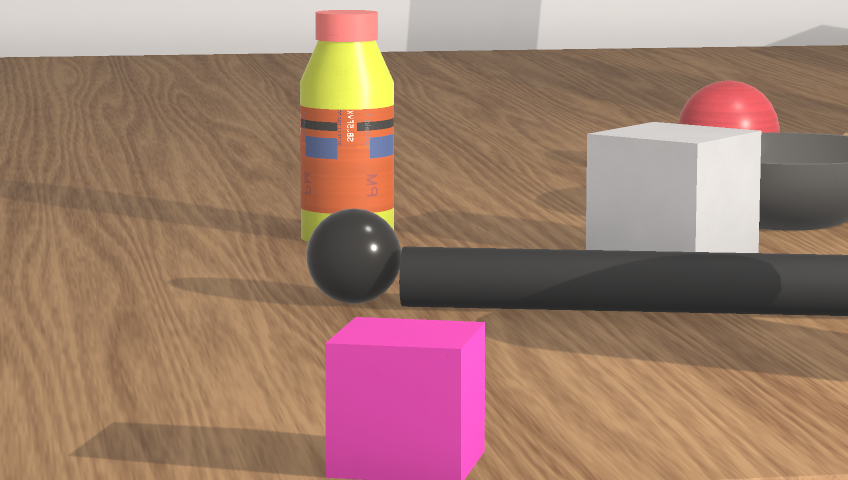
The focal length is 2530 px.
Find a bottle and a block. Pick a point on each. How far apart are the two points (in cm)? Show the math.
Bottle: at (346, 121), depth ≈ 119.9 cm
Block: at (673, 189), depth ≈ 113.8 cm
Gap in the image plane ≈ 15.2 cm
Depth gap = 119.9 − 113.8 = 6.1 cm
Straight-line distance = √(gap in the image plane² + depth gap²) = √(15.2² + 6.1²) = 16.4 cm
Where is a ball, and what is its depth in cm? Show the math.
Location: (353, 256)
Opposite edges: (354, 209), (354, 303)
Apparent size = 303 − 209 = 94 px
Real size ≈ 3.9 cm
Distance = focal length × real size / apparent size = 2530 × 3.9 / 94 = 105.0 cm
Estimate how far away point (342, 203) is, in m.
1.205
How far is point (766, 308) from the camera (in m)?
1.029
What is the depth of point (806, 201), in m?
1.223
